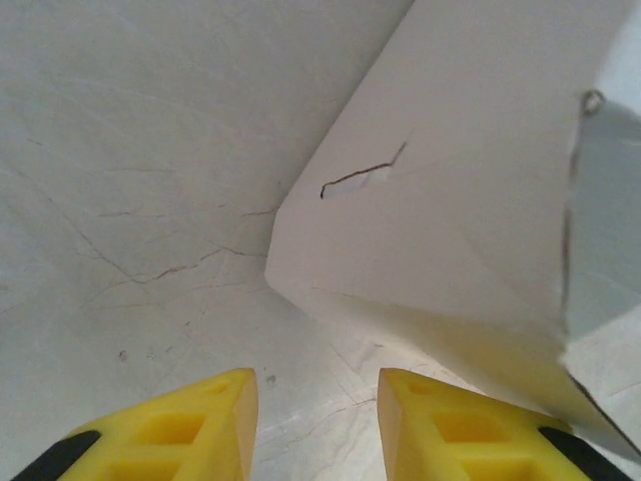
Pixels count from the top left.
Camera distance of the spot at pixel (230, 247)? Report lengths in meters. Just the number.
0.164

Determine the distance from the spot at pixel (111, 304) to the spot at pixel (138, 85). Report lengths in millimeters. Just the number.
84

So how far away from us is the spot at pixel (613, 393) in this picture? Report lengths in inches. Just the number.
10.4

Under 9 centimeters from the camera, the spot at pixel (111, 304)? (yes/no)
No.

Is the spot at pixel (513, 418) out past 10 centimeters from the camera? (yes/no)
No.

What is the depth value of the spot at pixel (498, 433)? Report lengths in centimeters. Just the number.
6.5

